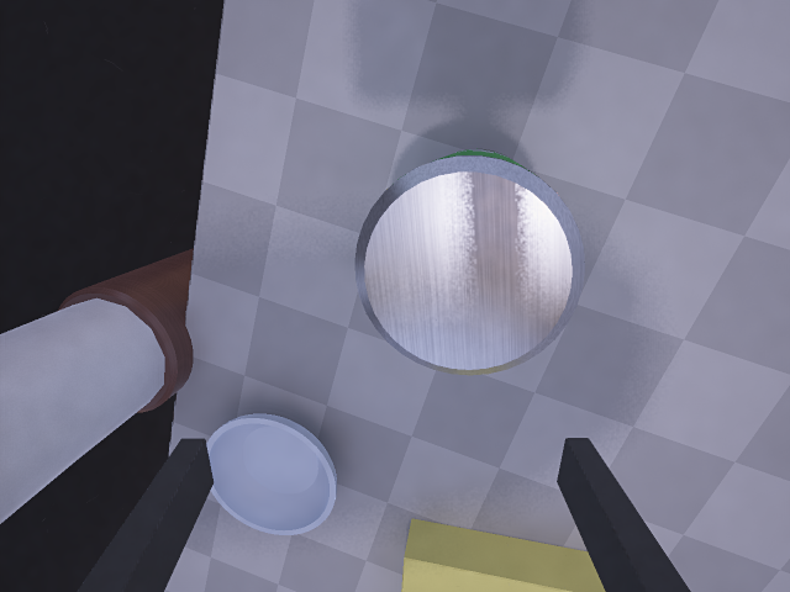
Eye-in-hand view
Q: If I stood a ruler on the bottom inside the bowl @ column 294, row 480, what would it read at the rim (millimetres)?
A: 18 millimeters.
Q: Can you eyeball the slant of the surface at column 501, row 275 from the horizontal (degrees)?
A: 0°.
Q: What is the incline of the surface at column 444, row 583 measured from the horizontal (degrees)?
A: 0°.
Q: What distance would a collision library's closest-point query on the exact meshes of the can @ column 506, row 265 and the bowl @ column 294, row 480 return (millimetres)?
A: 132 millimeters.
